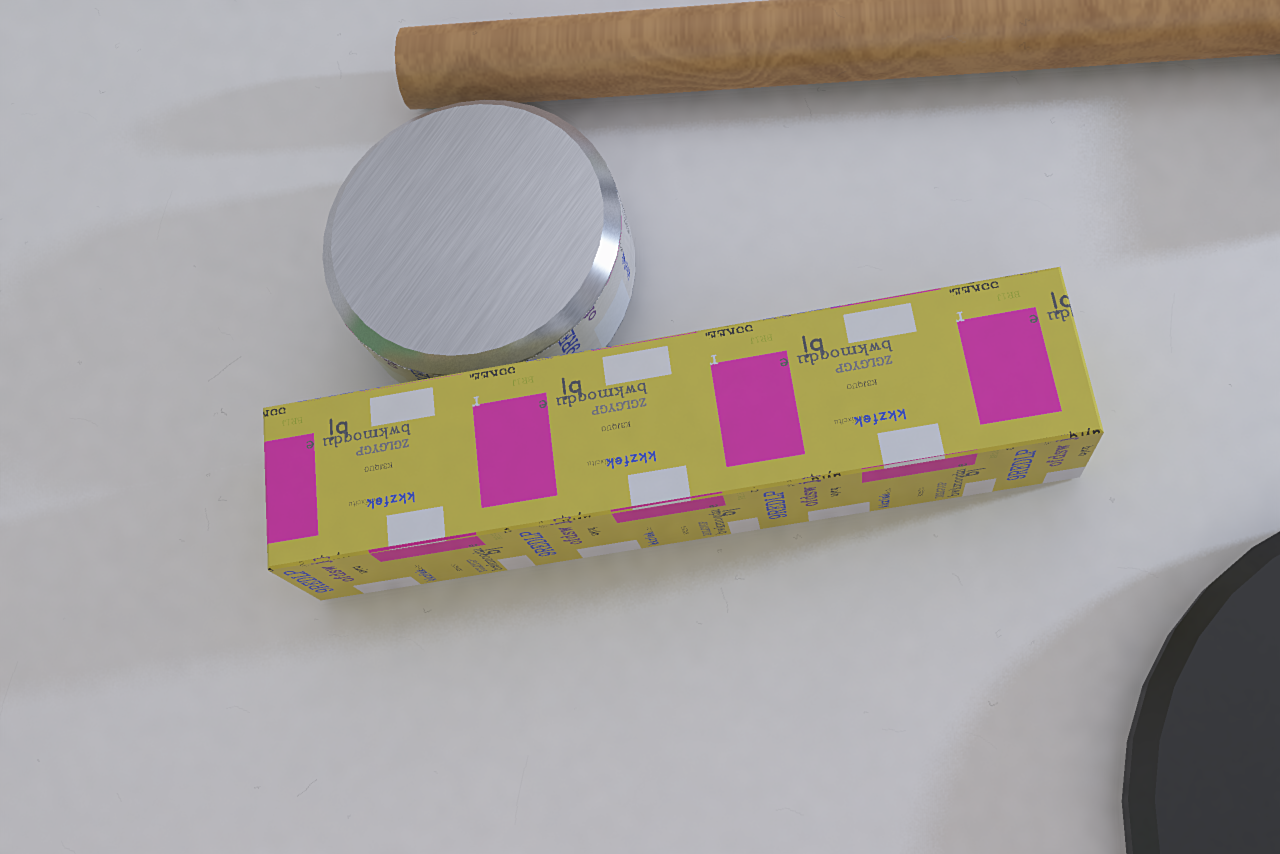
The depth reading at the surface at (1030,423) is 32.4 cm.
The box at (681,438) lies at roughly 33.6 cm from the camera.
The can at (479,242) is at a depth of 36.6 cm.
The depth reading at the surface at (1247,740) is 31.2 cm.
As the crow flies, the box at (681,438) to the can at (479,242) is 8.2 cm.
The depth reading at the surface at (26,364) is 41.6 cm.
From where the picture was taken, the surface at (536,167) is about 37.2 cm away.
